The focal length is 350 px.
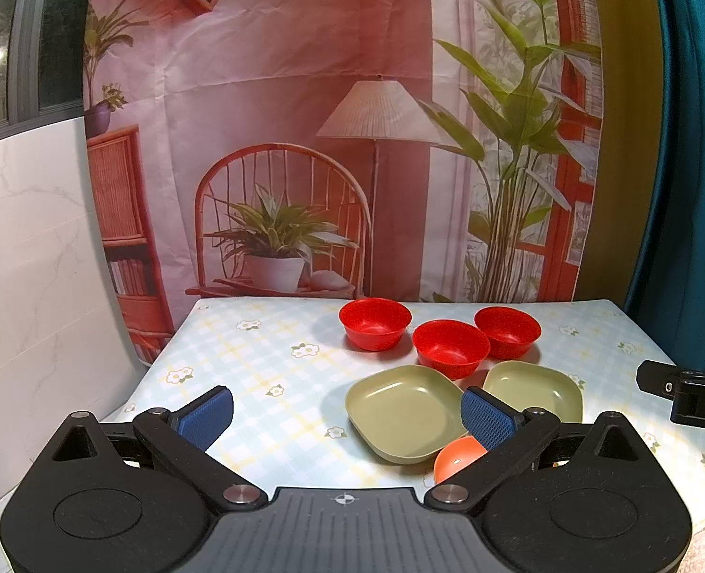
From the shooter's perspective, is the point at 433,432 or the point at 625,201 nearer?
the point at 433,432

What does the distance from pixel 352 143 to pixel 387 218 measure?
156mm

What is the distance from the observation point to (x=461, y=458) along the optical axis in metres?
0.320

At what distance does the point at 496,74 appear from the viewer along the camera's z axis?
0.513 meters

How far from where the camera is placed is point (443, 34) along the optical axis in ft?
1.617

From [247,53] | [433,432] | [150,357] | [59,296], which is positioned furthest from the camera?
[150,357]

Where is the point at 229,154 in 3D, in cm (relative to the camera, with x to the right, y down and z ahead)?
(-23.6, -25.7, 61.8)

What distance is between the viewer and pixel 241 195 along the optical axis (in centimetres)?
65.6

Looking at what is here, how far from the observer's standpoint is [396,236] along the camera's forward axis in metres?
0.674

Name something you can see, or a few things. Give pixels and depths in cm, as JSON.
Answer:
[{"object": "orange plate", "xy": [456, 461], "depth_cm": 31.8}]

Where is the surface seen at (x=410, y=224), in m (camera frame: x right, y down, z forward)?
(0.111, -0.119, 0.661)

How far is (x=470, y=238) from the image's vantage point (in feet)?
2.162

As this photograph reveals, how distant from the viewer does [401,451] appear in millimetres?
350

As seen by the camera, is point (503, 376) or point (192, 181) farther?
point (192, 181)

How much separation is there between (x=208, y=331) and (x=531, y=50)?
78.2cm

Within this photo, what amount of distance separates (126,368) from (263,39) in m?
0.966

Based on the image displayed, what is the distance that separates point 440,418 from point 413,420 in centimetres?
3.2

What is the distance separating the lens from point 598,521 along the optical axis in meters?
0.040
